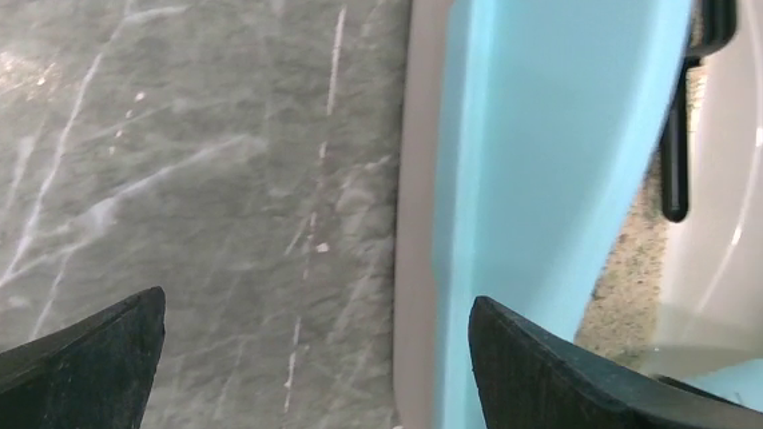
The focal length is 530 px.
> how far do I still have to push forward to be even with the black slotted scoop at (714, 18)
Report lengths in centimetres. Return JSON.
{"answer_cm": 27.5}
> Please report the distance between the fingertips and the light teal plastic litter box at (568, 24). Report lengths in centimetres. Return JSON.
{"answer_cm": 14.5}
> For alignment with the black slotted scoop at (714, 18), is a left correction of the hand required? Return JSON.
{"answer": false}
